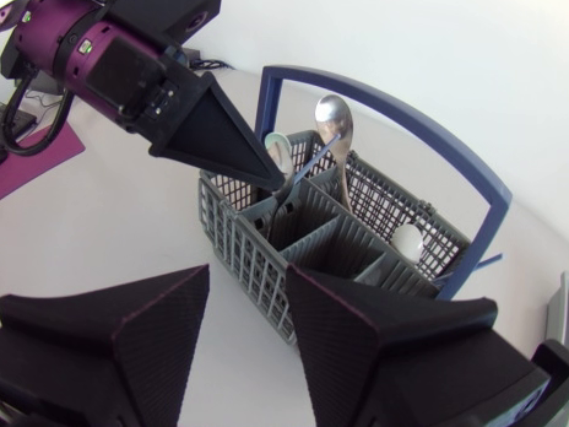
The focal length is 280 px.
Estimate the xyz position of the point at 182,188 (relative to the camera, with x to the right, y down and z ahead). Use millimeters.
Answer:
(-153, -37, 397)

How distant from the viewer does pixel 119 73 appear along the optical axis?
109mm

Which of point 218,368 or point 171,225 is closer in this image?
point 218,368

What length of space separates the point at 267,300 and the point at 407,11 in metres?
0.619

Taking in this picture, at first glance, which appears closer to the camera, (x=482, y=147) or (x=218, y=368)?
(x=218, y=368)

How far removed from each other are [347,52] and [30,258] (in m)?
0.766

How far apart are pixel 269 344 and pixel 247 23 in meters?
0.850

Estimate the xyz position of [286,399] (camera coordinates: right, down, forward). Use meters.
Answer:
(0.007, 0.170, 0.214)

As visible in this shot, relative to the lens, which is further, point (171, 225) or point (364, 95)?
point (171, 225)

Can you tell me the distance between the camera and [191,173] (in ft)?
1.392

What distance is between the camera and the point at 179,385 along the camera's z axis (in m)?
0.094

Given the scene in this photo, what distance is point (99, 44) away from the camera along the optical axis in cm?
10.0

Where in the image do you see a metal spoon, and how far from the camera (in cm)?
(332, 112), 26.9 cm

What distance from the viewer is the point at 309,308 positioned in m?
0.103

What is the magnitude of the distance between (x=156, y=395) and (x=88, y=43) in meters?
0.162

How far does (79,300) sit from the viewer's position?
62 mm

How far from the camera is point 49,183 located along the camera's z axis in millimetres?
371

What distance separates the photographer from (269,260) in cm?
20.4
